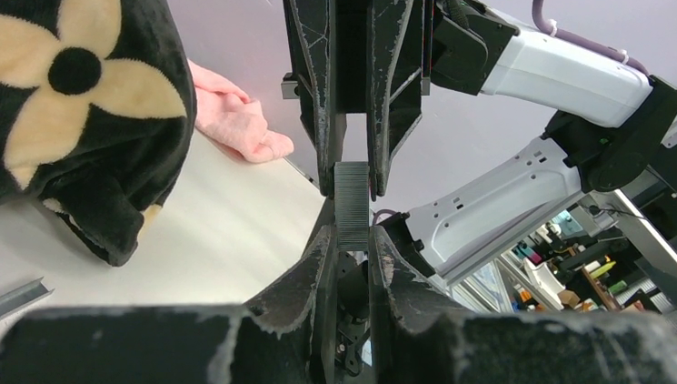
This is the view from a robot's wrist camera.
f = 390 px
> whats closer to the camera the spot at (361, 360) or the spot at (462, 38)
The spot at (462, 38).
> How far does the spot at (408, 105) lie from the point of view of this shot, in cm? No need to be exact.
Approx. 19 cm.
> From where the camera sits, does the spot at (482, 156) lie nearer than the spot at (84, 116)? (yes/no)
No.
